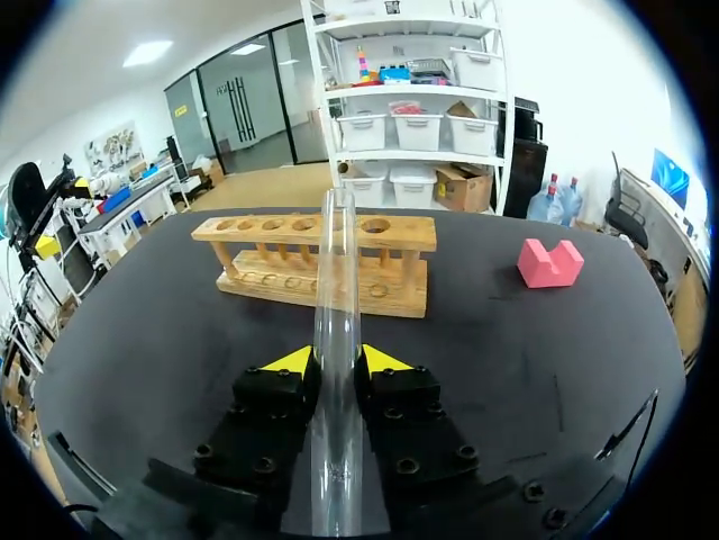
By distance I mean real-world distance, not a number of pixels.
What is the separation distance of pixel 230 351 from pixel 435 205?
1.595 metres

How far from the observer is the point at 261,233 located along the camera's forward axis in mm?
194

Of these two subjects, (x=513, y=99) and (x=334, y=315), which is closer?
(x=334, y=315)

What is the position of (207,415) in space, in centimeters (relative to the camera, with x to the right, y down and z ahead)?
(-11.8, 13.2, 14.7)

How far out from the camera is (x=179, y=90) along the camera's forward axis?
264.9 centimetres

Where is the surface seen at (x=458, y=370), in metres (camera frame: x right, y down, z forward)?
(0.092, 0.088, 0.162)

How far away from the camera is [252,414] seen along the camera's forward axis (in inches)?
2.48

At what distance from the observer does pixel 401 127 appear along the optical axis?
1189 mm

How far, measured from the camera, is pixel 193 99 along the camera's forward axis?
2773mm

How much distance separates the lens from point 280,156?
10.921 ft

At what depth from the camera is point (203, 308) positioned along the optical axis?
9.77 inches

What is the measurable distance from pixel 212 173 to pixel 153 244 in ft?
11.742

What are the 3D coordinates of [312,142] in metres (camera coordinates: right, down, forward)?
(-0.469, -1.744, 3.144)

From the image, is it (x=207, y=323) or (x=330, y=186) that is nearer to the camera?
(x=207, y=323)

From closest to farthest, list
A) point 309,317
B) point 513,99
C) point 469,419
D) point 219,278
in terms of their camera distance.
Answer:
point 469,419 < point 309,317 < point 219,278 < point 513,99

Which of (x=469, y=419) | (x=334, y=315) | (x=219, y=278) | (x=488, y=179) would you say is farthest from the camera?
(x=488, y=179)

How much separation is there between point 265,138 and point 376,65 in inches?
94.93

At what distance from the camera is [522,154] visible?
114.9 cm

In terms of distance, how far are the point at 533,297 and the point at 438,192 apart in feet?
4.861

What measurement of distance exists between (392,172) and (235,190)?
2352 mm

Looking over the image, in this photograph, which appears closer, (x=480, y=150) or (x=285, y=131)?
(x=480, y=150)

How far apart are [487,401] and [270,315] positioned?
0.216 metres

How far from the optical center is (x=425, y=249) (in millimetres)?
158
